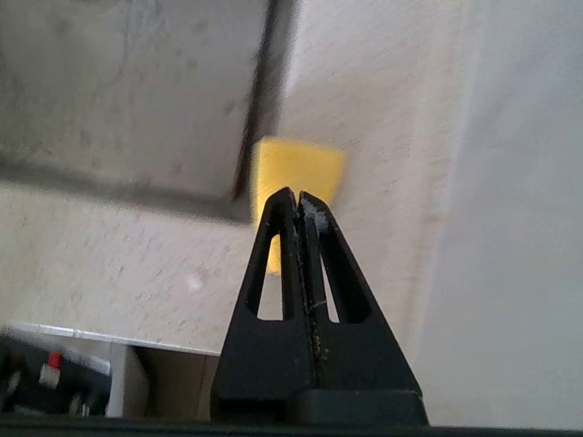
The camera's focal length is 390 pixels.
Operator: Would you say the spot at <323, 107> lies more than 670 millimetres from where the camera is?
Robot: No
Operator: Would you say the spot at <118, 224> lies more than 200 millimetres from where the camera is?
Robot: Yes
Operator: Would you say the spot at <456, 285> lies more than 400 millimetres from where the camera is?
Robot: No
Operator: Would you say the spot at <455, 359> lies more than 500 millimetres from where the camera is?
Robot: No
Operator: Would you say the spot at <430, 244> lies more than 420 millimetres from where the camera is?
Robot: No
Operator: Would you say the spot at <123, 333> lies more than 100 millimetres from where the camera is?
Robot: Yes
